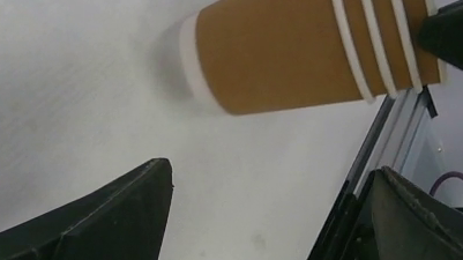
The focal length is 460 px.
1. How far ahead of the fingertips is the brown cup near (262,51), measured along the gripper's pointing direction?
The brown cup near (262,51) is 8.7 cm ahead.
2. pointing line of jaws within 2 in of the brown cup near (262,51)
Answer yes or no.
yes
